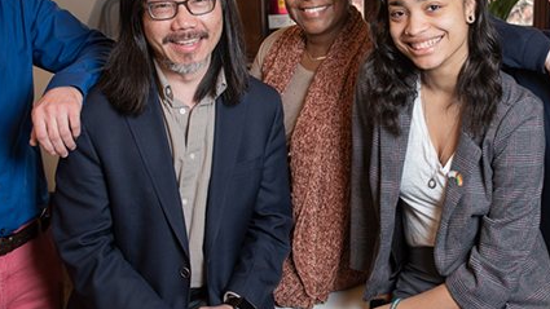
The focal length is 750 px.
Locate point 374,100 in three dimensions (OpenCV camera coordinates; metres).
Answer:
(0.23, -0.13, 1.76)

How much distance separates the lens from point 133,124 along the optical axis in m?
1.65

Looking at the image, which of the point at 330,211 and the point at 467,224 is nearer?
the point at 467,224

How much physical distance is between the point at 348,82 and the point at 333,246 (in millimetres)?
439

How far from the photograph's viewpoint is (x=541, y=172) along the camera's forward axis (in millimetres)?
1666

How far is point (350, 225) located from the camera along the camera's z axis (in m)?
2.00

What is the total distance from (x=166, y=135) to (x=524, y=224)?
2.67 feet

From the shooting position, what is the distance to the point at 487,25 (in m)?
1.70

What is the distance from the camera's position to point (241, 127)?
1734 mm

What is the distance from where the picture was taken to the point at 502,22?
6.15 feet

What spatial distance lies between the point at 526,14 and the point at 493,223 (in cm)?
368

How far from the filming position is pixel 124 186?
5.45 ft

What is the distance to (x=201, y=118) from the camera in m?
1.72

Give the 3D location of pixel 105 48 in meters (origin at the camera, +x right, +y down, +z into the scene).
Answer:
(-0.42, -0.26, 1.87)

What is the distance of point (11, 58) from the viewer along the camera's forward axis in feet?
5.94

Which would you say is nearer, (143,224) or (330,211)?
(143,224)

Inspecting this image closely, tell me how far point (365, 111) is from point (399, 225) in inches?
11.6

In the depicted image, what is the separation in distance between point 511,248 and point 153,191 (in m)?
0.79

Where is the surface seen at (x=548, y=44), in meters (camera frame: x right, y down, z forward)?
(0.63, -0.25, 1.73)

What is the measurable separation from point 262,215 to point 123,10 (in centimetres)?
58
